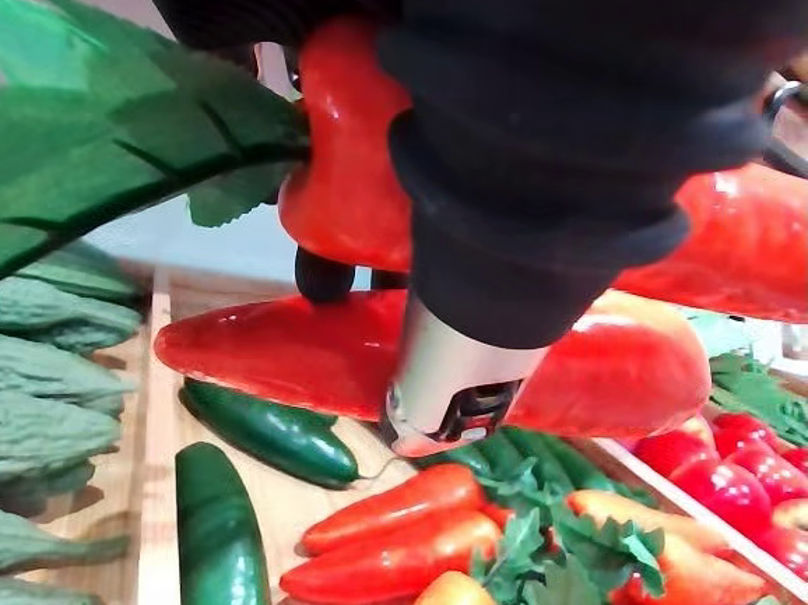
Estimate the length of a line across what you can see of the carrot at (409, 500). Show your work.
Physical span ≈ 11.3 cm
Edge pixels: (308, 529), (476, 481)
Span in pixels = √((476 − 308)² + (529 − 481)²) = 175 px
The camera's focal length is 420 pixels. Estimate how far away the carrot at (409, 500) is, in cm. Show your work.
Depth = focal length × physical span ÷ span in pixels = 420 × 11.3 ÷ 175 = 27.1 cm
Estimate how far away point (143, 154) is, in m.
0.076
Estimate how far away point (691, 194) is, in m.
0.102
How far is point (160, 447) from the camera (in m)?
0.243
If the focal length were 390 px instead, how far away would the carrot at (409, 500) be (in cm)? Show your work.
Depth = focal length × physical span ÷ span in pixels = 390 × 11.3 ÷ 175 = 25.2 cm
